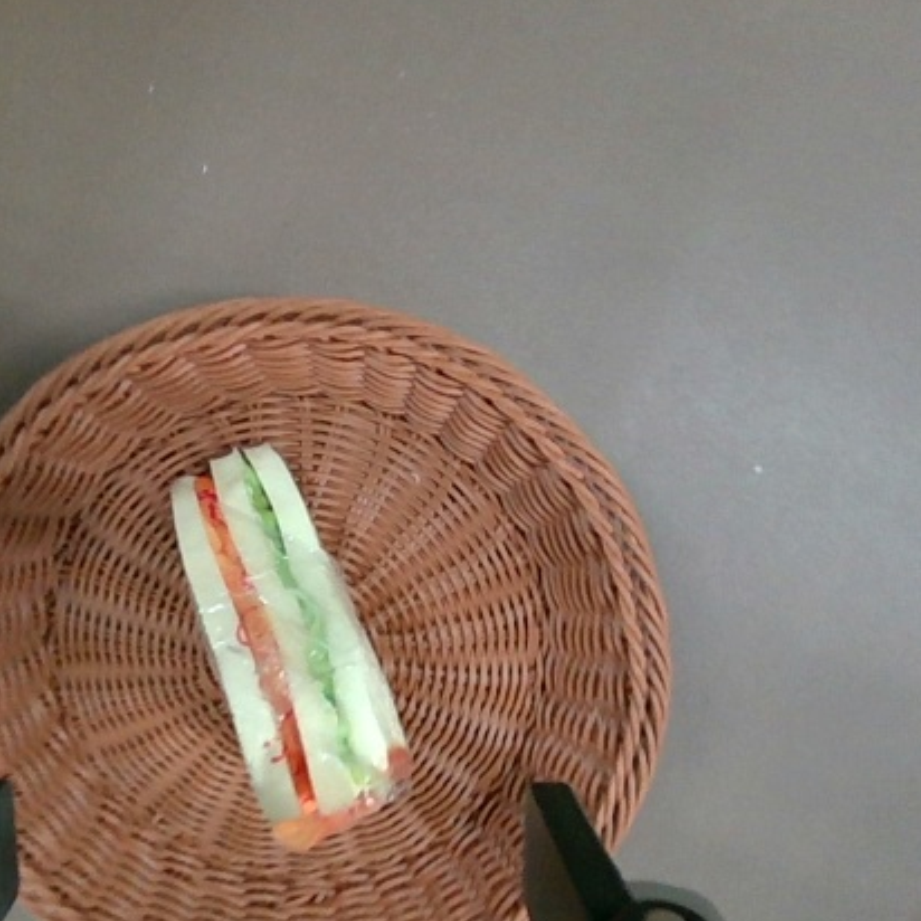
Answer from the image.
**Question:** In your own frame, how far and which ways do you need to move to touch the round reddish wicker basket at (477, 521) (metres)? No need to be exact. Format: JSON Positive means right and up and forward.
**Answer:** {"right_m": 0.07, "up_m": 0.02, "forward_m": 0.21}

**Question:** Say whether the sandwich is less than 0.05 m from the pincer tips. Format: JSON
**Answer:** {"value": false}

